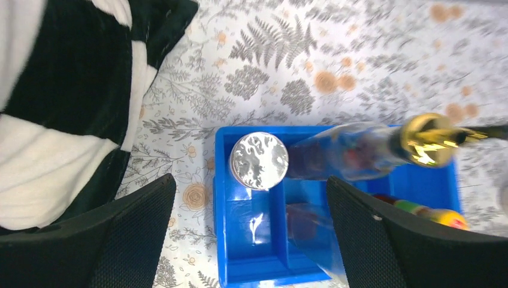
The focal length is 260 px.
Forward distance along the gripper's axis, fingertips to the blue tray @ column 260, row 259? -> The blue tray @ column 260, row 259 is 0.036 metres ahead.
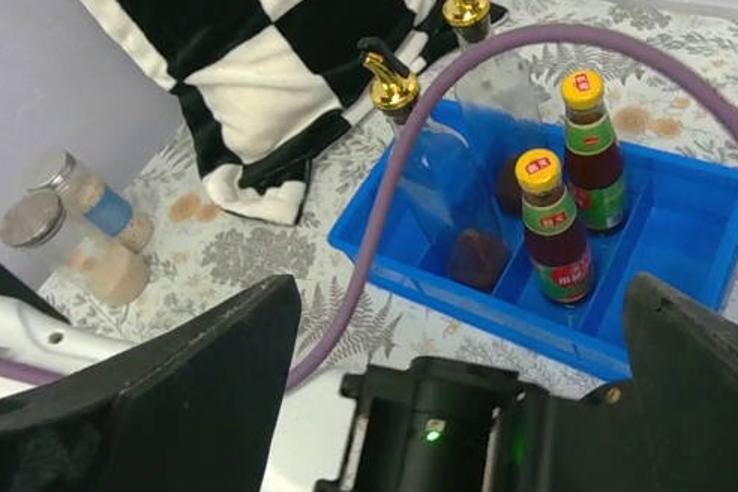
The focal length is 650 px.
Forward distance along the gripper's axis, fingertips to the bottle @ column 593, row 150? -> The bottle @ column 593, row 150 is 0.298 metres ahead.
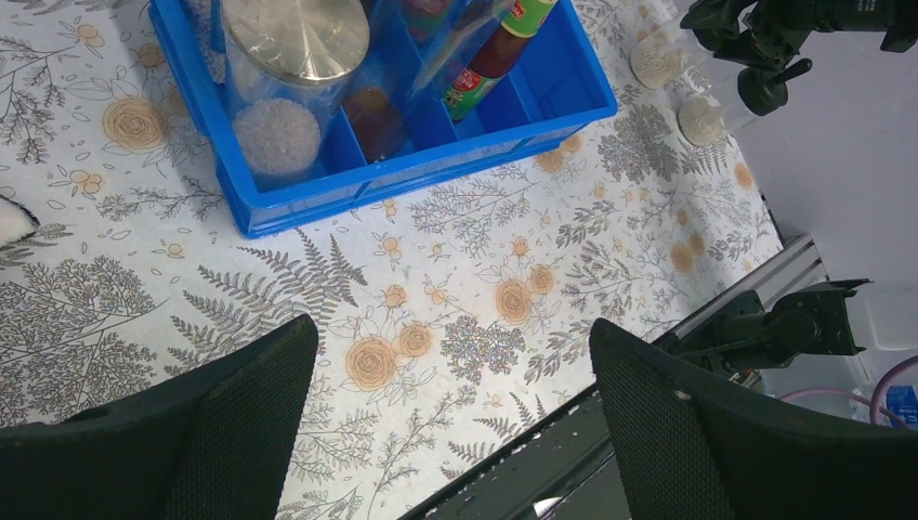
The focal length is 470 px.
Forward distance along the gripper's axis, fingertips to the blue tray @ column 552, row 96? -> The blue tray @ column 552, row 96 is 0.365 metres ahead.
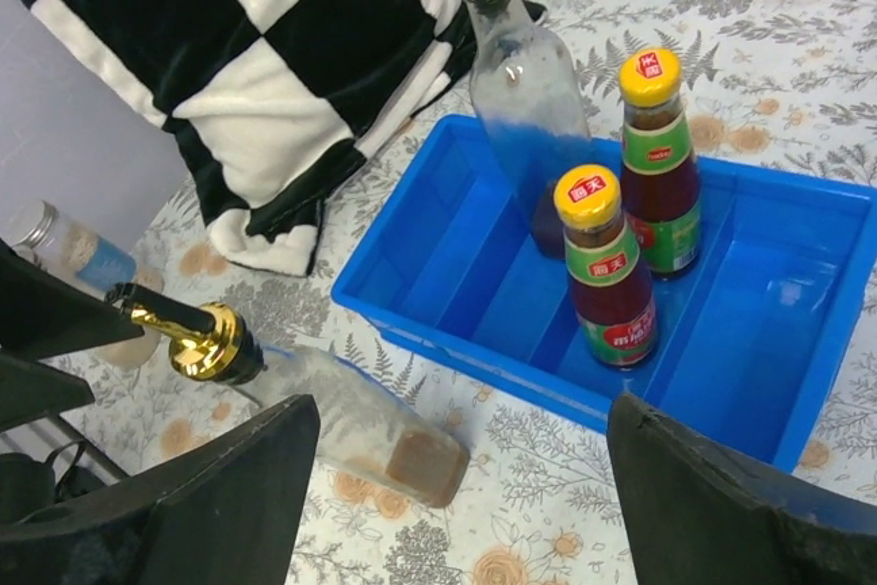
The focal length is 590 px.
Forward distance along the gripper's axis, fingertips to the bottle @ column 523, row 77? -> The bottle @ column 523, row 77 is 0.246 metres ahead.
